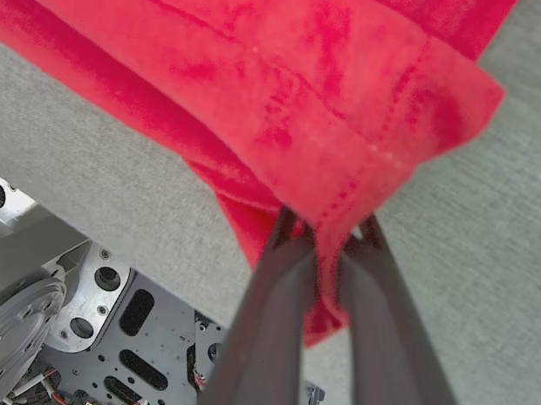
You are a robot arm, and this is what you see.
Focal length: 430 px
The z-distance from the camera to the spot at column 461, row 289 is 12.3 cm.
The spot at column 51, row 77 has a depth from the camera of 14.7 cm.
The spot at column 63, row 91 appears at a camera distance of 14.8 cm.
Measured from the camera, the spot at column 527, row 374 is 12.5 cm away.
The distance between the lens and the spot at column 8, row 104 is 15.9 cm.
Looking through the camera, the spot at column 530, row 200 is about 10.7 cm away.
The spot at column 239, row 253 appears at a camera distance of 15.3 cm.
